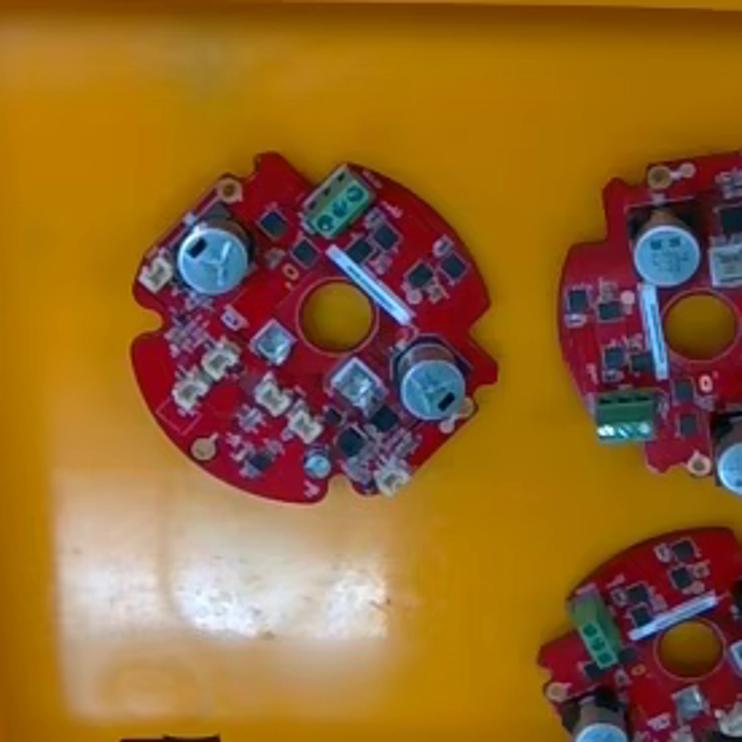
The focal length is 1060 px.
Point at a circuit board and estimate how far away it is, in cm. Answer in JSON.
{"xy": [229, 364], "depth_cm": 26.8}
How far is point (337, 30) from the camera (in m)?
0.256
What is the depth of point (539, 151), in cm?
26.8
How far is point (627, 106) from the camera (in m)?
0.264
